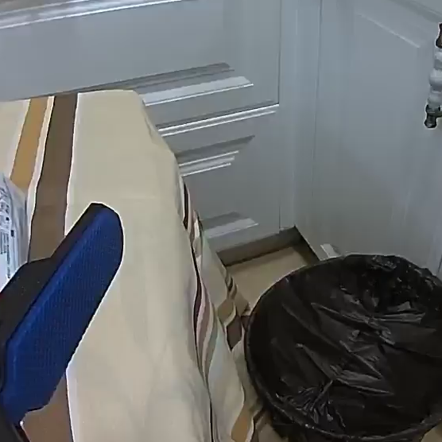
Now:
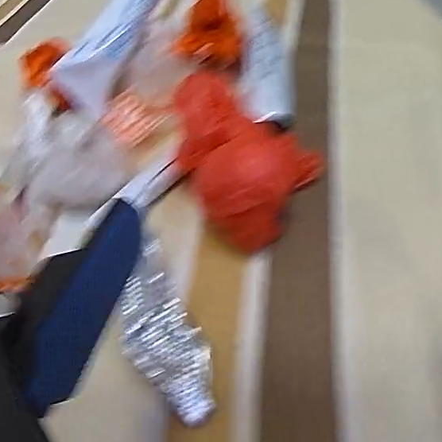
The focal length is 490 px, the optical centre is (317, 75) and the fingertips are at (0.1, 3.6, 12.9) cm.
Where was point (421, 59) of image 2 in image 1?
[141, 204]
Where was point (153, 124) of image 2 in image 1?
out of view
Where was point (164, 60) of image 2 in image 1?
out of view
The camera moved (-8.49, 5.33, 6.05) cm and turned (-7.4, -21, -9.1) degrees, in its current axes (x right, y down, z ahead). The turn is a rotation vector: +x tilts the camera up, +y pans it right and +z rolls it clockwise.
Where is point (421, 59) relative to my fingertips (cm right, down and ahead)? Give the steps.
In image 1: (141, 204)
Lens distortion: too large to triangulate
Depth ~ 34.1 cm
Right of the camera = (x - centre x) * depth / focal length = (421 - 317) * 34.1 / 490 = 7.2 cm
Down from the camera = (y - centre y) * depth / focal length = (59 - 75) * 34.1 / 490 = -1.1 cm
Offset = (right, down, depth) - fingertips = (7.2, -1.1, 34.1) - (0.1, 3.6, 12.9) = (7.1, -4.7, 21.2) cm
Between the fingers? no
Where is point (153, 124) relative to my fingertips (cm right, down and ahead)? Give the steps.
In image 1: out of view, so can't triangulate
Depth ~ 26.0 cm
Right of the camera ~ -9.1 cm
Down from the camera ~ 2.7 cm
Offset = (right, down, depth) - fingertips = (-9.1, 2.7, 26.0) - (0.1, 3.6, 12.9) = (-9.2, -0.9, 13.1) cm
Between the fingers? no
